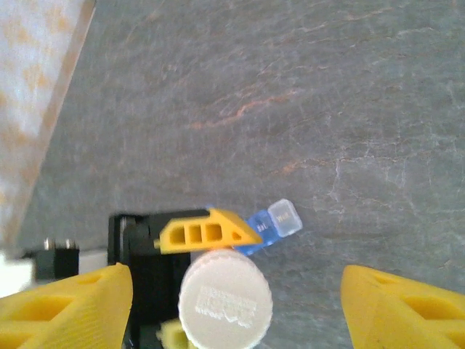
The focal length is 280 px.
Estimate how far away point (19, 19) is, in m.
0.597
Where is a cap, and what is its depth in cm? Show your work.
Position in the image: (225, 305)
Edges: (179, 299), (271, 299)
Size in the image = 271 - 179 = 92 px
True size ≈ 4.0 cm
Distance = focal length · true size / size in the image = 280 · 4.0 / 92 = 12.2 cm
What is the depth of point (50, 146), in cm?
61.8
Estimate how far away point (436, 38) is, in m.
0.319
